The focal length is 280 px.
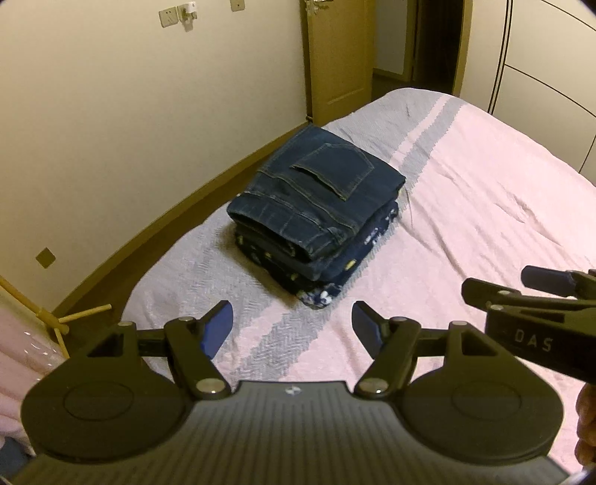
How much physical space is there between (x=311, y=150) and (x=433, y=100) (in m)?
0.850

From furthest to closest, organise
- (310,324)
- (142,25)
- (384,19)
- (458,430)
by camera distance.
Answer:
(384,19), (142,25), (310,324), (458,430)

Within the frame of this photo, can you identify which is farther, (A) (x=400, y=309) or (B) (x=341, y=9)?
(B) (x=341, y=9)

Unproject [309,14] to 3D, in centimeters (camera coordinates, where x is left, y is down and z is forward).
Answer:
(-9.9, -147.0, 139.3)

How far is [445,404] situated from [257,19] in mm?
1788

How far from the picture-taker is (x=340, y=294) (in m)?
0.505

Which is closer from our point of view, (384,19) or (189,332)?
(189,332)

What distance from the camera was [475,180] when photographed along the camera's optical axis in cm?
69.5

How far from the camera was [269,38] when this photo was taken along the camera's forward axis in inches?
54.77

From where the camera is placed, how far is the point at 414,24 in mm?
2399

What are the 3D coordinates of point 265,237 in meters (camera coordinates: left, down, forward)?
(0.049, -0.003, 0.465)

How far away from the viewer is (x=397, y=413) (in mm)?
49

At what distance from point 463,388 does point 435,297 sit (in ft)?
1.645

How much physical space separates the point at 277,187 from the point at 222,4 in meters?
1.302

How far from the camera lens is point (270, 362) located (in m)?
0.413

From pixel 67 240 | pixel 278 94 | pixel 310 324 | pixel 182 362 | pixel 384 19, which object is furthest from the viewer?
pixel 384 19

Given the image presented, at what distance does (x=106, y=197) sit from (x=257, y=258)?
108.8 centimetres

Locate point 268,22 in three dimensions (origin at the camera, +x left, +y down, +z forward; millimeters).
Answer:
(160, -1303, 1306)

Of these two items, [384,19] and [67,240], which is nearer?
[67,240]

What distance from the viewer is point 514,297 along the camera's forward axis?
10.9 centimetres

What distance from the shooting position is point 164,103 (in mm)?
1160

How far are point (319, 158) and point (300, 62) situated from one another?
5.271ft

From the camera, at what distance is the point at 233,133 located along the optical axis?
1.631 metres
